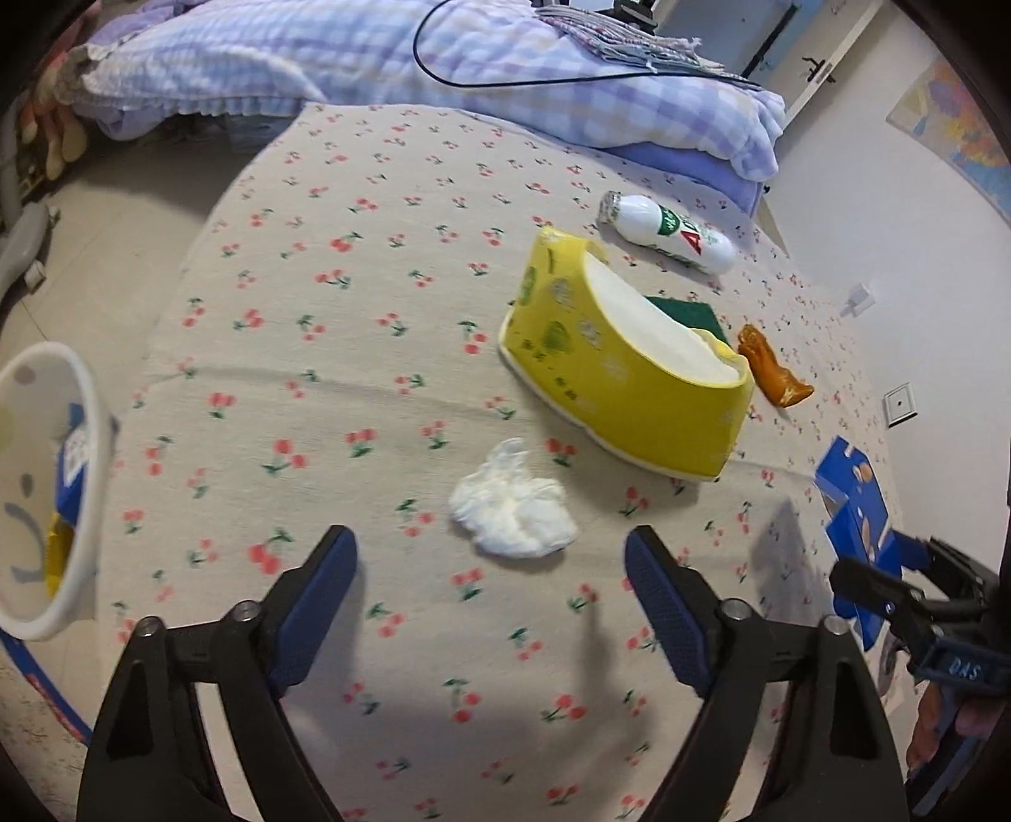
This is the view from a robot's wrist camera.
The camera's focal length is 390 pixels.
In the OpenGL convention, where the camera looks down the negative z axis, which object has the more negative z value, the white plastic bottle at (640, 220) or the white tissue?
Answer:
The white plastic bottle
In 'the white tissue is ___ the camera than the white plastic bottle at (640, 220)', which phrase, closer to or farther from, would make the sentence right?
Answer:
Closer to
